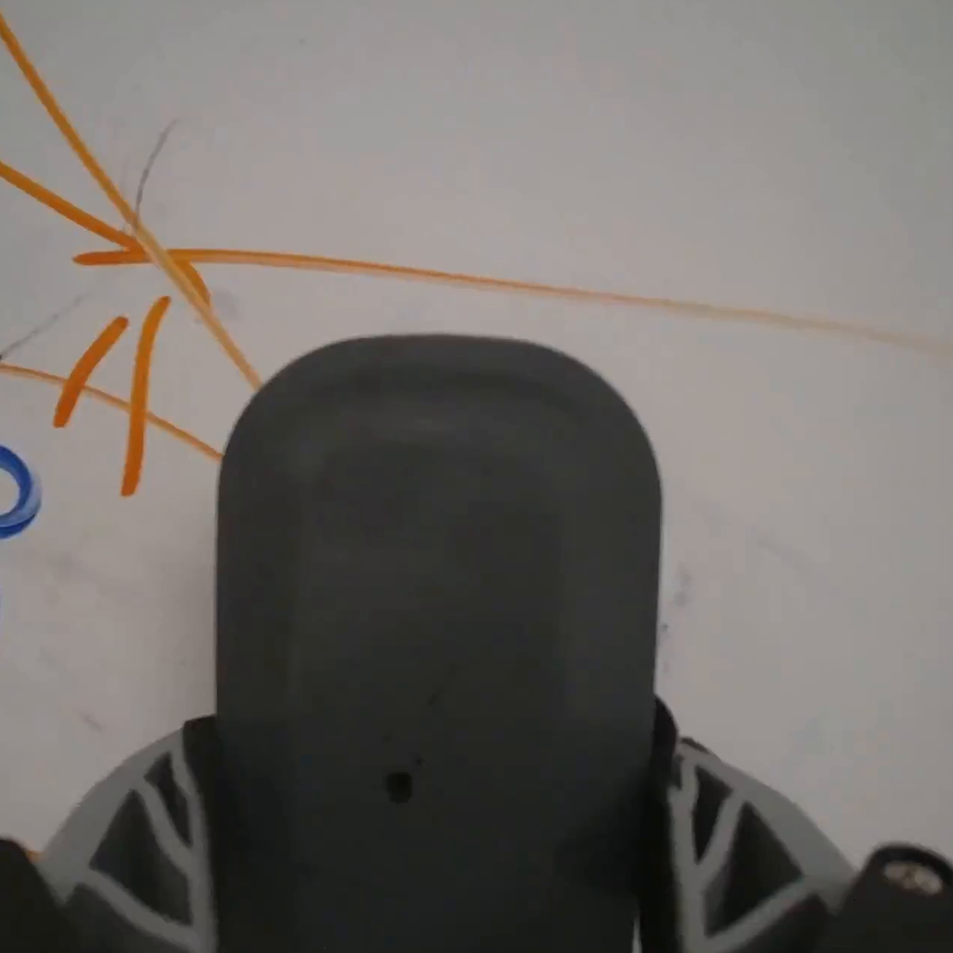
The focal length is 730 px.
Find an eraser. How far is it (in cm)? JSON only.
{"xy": [436, 638], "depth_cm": 9.3}
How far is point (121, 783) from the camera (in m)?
0.091
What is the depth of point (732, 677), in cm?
11.4
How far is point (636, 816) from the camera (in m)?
0.101
